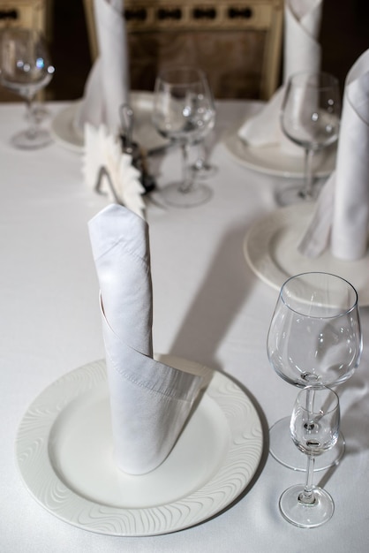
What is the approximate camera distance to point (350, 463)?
32.8 inches

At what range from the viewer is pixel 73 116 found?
1.69 meters

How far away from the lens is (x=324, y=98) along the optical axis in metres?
1.31

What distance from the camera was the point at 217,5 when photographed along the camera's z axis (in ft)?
6.64

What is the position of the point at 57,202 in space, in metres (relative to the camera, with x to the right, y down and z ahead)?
(-0.25, -0.14, 1.39)

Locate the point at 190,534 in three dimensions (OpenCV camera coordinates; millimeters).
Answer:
(6, 275, 753)

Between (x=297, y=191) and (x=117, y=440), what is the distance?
2.55ft

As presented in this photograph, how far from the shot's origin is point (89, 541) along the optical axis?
75 cm

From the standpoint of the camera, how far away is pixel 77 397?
910mm

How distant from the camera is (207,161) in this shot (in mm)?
1531

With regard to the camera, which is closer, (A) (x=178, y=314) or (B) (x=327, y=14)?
(A) (x=178, y=314)

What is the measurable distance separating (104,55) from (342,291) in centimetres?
100

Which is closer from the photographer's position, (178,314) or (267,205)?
(178,314)

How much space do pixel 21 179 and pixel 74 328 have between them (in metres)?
0.53

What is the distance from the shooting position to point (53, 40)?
4.83 metres

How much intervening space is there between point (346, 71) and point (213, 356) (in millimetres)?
3541

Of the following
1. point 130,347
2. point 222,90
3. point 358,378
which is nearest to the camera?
point 130,347

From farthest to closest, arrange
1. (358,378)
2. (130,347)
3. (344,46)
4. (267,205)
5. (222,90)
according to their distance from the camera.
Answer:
(344,46)
(222,90)
(267,205)
(358,378)
(130,347)

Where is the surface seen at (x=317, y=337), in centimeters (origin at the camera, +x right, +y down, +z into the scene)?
(14, 6, 72)

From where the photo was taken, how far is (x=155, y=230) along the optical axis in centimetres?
130

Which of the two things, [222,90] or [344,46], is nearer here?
[222,90]

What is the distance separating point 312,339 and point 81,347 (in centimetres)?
40

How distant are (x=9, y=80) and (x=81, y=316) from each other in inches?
29.8
